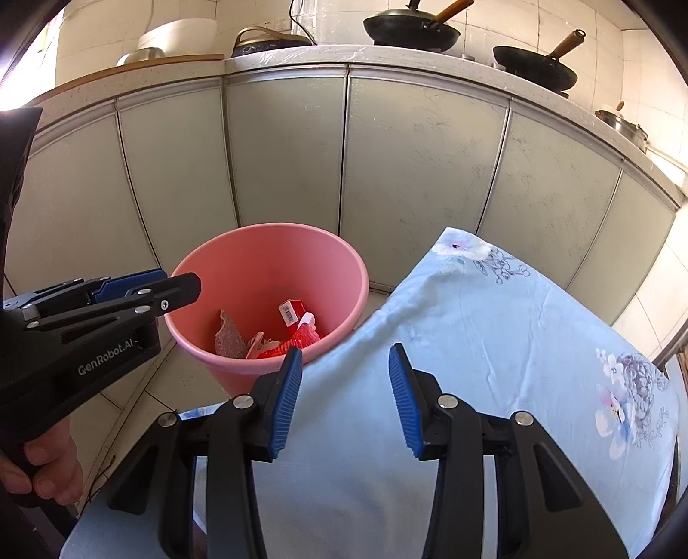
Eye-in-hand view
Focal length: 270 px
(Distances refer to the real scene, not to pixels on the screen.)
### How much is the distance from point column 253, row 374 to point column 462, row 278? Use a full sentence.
Measured point to point, point column 253, row 374 and point column 462, row 278 are 23.9 cm apart.

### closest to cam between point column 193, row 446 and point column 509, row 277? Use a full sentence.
In the comparison between point column 193, row 446 and point column 509, row 277, the closer to the camera is point column 193, row 446.

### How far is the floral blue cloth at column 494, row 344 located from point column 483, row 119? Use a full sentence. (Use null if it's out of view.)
The segment joining the floral blue cloth at column 494, row 344 and point column 483, row 119 has a length of 53.7 cm.

